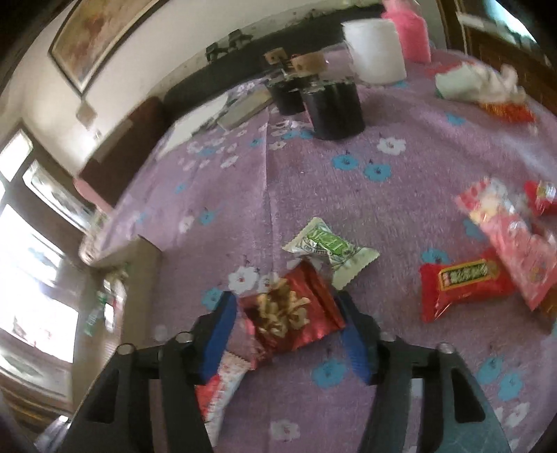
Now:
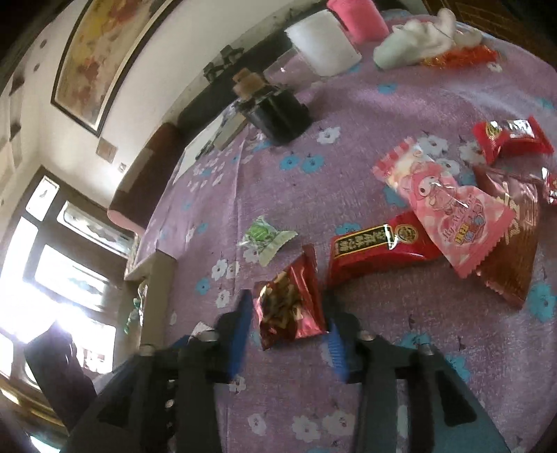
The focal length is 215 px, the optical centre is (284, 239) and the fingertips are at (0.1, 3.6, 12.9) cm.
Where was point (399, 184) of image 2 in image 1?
[484, 220]
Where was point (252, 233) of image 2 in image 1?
[324, 242]
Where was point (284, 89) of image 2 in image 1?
[352, 81]
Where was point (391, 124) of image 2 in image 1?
[459, 156]
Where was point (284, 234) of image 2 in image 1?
[364, 251]
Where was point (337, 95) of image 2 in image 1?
[396, 107]
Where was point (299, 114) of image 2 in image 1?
[357, 112]
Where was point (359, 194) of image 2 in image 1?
[440, 220]
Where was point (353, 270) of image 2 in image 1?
[454, 301]
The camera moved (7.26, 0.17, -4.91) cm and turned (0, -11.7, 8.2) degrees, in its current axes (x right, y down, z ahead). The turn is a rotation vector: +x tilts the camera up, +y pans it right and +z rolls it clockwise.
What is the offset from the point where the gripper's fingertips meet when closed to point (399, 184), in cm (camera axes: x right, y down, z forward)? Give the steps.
In image 1: (484, 220)
Lens distortion: too large to triangulate
Depth ≈ 11.2 cm
Right of the camera ≈ 6.9 cm
Down from the camera ≈ -3.3 cm
Offset = (right, down, depth) - fingertips = (6.9, -3.3, 11.2) - (0.1, 3.6, 12.9) = (6.8, -6.9, -1.7) cm
Would the fingertips close on that exact spot? no
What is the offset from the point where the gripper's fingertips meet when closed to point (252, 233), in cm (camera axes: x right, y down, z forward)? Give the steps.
In image 1: (324, 242)
Lens distortion: small
With the camera's turn undone = (324, 242) rotated by (0, 11.7, -8.2) degrees = (372, 233)
Disparity in x = 372 - 252 = 120 px
Pixels from centre = 372 - 284 = 88 px
Depth = (focal length · move right - pixels from centre · move ahead) / disparity = (215 · 7.26 - 88 · (-4.91)) / 120 = (1560.9 - (-432.08)) / 120 = 1992.98 / 120 = 16.6 cm
Right of the camera = (x - centre x) · depth / focal length = (252 - 284) · 16.6 / 215 = -2.5 cm
Down from the camera = (y - centre y) · depth / focal length = (233 - 239) · 16.6 / 215 = -0.5 cm
Offset = (right, down, depth) - fingertips = (-2.5, -0.5, 16.6) - (0.1, 3.6, 12.9) = (-2.6, -4.1, 3.7) cm
Would the fingertips close on that exact spot? no
